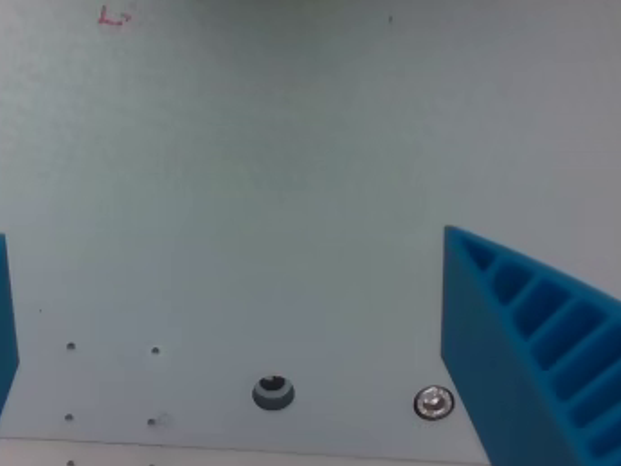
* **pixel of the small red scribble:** (112,17)
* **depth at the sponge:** no sponge in view
